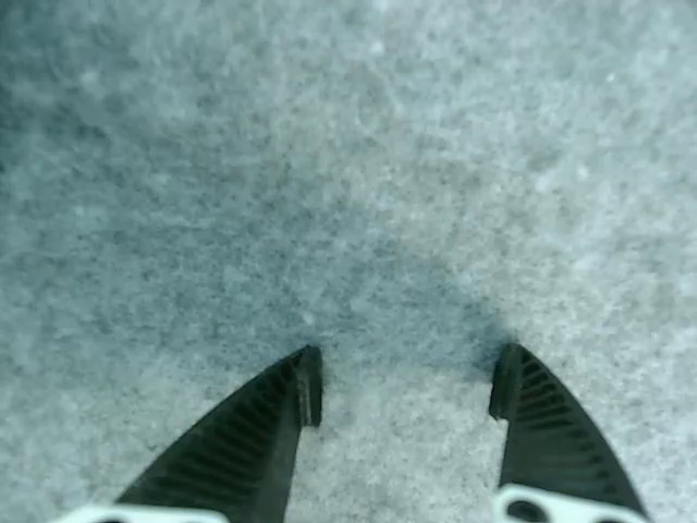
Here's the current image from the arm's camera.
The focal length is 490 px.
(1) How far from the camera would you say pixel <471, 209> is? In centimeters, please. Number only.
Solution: 10.5
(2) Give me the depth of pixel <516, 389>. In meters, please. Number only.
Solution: 0.099
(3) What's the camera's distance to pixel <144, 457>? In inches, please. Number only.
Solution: 4.9
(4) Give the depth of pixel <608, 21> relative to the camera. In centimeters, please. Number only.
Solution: 9.4
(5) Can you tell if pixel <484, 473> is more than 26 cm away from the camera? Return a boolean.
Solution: false
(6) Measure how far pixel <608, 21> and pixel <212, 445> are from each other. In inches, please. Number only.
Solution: 4.2
